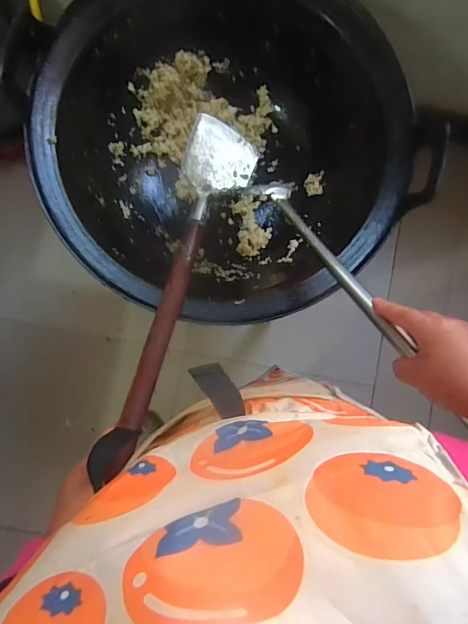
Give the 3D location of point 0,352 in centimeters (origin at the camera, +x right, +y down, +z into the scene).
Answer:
(-72.1, 12.6, 133.9)

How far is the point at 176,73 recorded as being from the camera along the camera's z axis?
80.5 centimetres

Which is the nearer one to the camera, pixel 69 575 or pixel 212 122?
pixel 69 575

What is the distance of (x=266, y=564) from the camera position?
0.18m

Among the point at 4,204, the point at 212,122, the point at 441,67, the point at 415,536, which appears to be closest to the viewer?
the point at 415,536

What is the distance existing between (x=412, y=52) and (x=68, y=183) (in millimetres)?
904

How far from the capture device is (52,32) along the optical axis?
650 mm

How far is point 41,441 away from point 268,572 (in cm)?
134.1

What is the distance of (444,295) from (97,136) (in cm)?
111.4

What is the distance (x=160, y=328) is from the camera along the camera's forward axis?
60.6cm

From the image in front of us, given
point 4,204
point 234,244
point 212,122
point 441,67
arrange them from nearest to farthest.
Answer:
point 212,122 → point 234,244 → point 441,67 → point 4,204

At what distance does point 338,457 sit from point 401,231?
132.5cm

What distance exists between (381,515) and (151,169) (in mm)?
786

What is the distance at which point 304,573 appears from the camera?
180mm

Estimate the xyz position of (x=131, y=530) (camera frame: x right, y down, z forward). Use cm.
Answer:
(-5.2, 11.0, 21.8)

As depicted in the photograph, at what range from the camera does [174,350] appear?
132.2 centimetres

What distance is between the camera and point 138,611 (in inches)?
6.72

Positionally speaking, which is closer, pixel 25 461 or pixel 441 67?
pixel 441 67

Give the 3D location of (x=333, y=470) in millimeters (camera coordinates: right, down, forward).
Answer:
(51, 80, 224)

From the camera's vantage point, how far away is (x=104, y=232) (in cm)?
72.2

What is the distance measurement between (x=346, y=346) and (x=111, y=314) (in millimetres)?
724

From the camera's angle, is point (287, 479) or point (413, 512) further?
point (287, 479)

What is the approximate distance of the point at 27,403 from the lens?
1354mm
